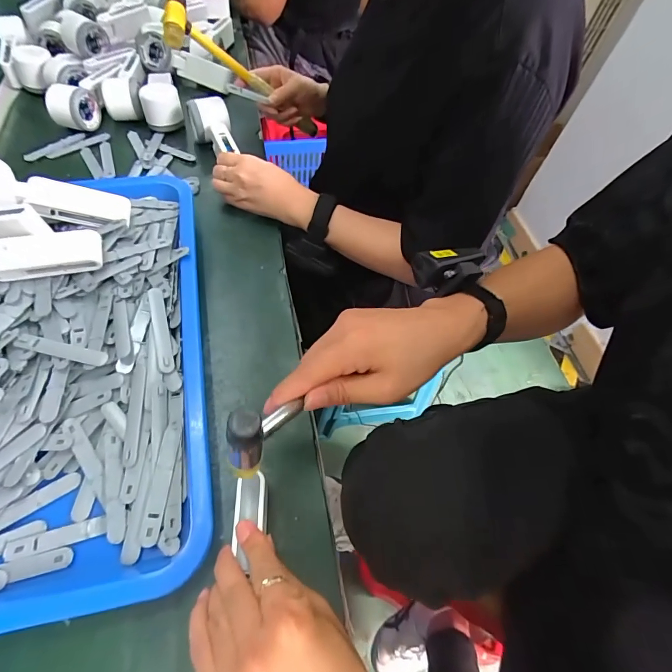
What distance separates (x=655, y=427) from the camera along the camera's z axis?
0.936ft

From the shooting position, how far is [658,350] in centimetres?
28.5

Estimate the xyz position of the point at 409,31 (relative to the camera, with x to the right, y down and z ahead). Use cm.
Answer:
(7.4, -31.8, 39.7)

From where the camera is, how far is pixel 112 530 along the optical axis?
29.6 centimetres

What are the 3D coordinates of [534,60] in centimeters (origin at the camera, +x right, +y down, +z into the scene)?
(16.7, -23.5, 33.3)

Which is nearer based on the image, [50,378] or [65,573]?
[65,573]

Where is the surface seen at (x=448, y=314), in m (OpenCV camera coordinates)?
(0.092, -0.018, 0.320)

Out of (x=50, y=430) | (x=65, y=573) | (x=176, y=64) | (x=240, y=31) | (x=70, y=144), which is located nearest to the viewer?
(x=65, y=573)

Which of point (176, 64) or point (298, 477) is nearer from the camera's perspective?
point (298, 477)

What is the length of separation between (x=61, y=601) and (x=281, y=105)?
0.65 metres

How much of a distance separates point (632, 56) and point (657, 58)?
0.06 metres

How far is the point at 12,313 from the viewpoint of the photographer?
35.0 centimetres

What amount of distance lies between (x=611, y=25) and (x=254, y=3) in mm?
1282

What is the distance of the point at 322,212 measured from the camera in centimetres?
48.1

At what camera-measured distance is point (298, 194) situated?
0.48 metres

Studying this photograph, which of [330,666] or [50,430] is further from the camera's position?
[50,430]

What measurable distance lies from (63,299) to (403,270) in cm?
39.0

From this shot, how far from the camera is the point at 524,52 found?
1.080 feet

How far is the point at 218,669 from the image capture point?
8.07 inches

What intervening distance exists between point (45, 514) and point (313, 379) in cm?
26.2

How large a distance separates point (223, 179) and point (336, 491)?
1.647 ft

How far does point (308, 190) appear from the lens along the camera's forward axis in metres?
0.48

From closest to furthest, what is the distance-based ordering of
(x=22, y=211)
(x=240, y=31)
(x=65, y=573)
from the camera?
(x=65, y=573), (x=22, y=211), (x=240, y=31)
